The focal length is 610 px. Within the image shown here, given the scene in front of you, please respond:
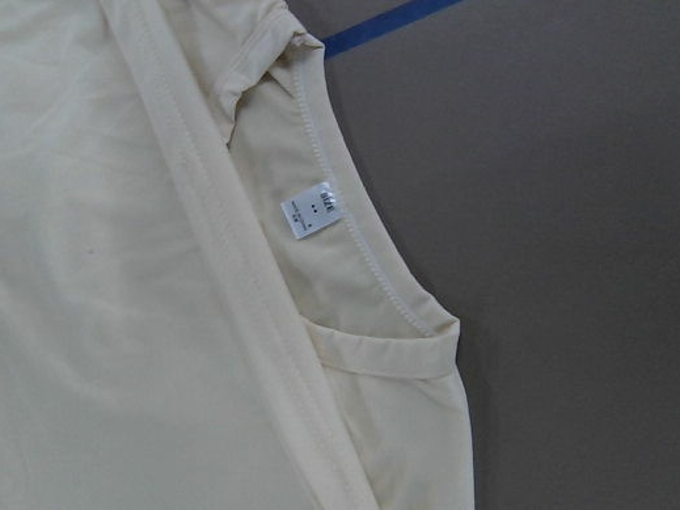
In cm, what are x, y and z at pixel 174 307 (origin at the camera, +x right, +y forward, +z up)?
(-8.5, 31.1, -2.7)

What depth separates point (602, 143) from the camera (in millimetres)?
268

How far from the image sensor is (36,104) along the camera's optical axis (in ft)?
1.089

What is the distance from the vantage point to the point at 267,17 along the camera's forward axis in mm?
304

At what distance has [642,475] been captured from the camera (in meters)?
0.262

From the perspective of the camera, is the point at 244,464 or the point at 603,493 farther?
the point at 244,464

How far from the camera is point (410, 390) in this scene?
283 mm

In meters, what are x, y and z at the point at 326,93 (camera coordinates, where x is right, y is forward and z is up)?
(-0.006, 0.296, 0.079)

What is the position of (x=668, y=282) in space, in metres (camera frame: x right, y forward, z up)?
(0.141, 0.260, -0.012)

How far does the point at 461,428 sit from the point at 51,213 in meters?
0.238

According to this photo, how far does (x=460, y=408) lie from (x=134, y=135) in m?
0.213

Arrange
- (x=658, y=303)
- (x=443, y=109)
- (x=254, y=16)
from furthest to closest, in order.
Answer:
(x=254, y=16), (x=443, y=109), (x=658, y=303)

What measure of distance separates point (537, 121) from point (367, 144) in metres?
0.079

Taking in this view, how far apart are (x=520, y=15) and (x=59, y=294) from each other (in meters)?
0.272

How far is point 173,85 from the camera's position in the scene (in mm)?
313

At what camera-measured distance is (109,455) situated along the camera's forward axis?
1.047 feet

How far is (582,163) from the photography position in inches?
10.62

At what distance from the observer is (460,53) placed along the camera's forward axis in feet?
0.929

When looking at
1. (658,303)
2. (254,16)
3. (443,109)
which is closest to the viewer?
(658,303)

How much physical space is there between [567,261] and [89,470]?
0.265m

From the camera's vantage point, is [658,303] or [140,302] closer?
[658,303]

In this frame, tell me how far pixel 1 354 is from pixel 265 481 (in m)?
0.166
